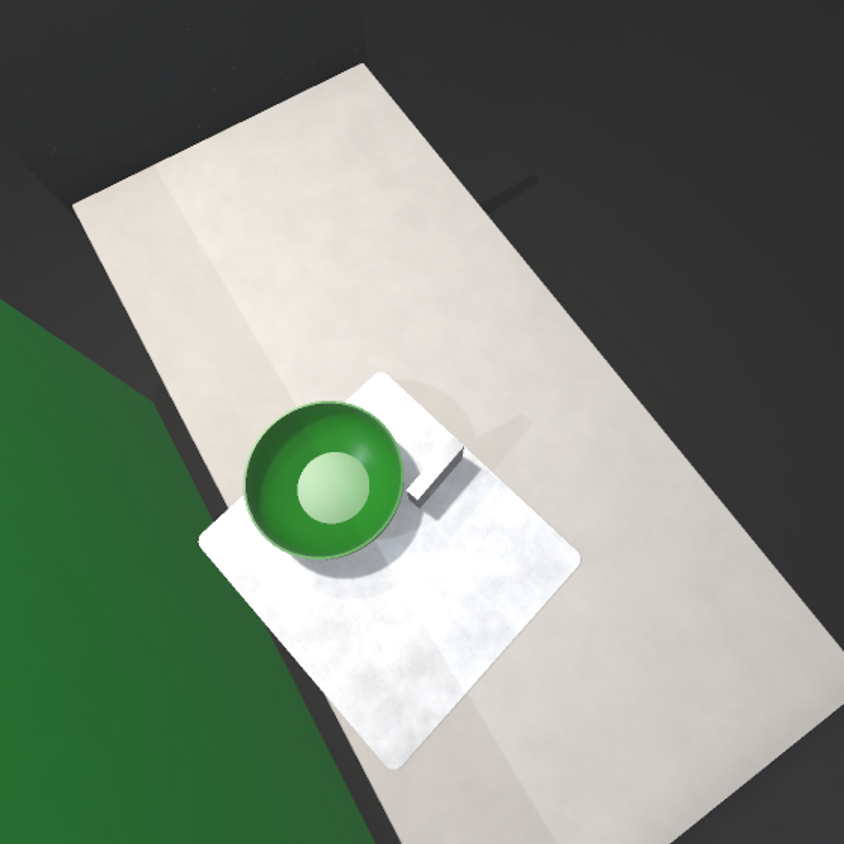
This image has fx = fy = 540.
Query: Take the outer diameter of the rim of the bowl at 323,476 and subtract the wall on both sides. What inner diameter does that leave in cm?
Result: about 20.7 centimetres
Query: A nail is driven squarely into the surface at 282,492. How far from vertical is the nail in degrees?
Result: about 34°
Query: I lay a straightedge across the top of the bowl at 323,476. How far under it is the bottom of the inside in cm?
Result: about 7.3 centimetres
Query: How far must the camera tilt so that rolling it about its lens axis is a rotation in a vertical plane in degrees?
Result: about 72°
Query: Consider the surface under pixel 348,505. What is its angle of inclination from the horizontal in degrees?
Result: about 0°
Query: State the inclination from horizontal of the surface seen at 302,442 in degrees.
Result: about 39°
